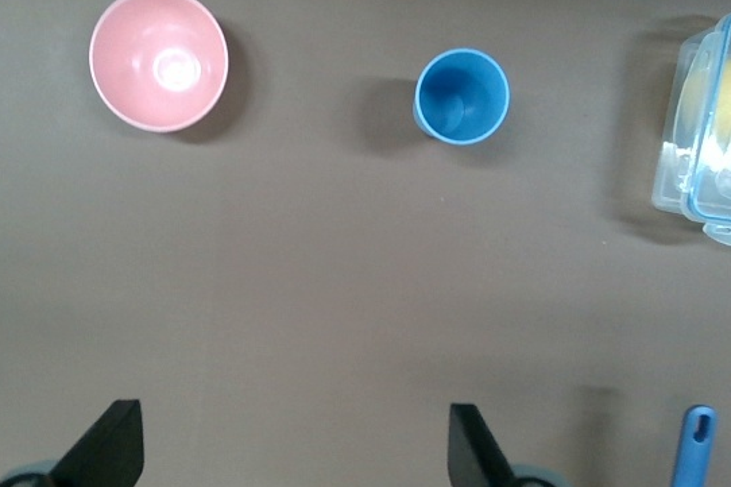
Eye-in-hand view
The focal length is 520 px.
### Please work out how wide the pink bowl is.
~136 mm

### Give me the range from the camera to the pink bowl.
~548 mm

